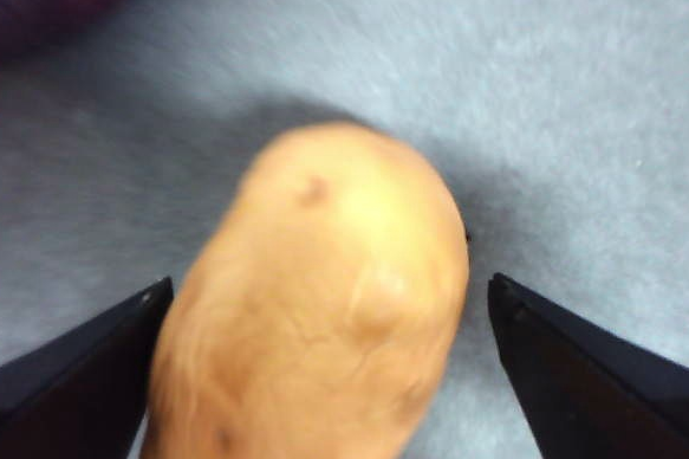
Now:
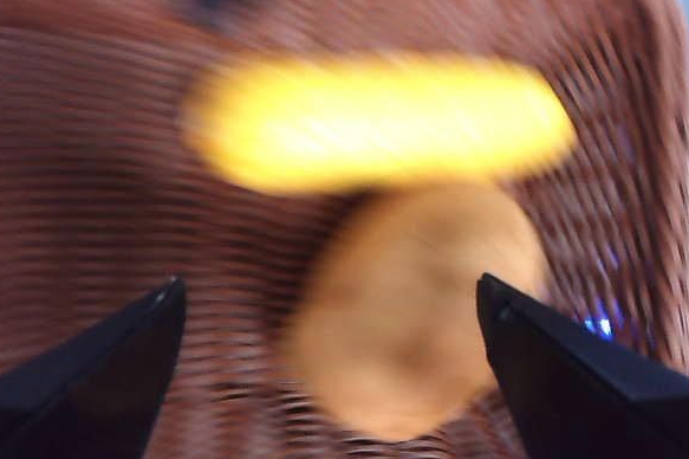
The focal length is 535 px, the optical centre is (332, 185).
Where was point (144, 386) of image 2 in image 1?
on the gripper
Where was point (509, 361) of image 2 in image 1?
on the gripper
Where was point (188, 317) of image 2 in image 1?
on the gripper
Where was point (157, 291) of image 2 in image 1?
on the gripper
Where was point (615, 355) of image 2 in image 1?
on the gripper
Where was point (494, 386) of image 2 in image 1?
on the gripper
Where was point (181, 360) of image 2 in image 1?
on the gripper
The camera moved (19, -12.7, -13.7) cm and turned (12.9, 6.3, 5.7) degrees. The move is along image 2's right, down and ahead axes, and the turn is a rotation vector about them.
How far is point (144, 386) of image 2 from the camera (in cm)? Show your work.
In image 1: it moves with the camera, so can't triangulate
Depth by eye ≈ 9.9 cm
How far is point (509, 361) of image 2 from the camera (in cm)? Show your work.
In image 1: it moves with the camera, so can't triangulate
Depth by eye ≈ 10.4 cm
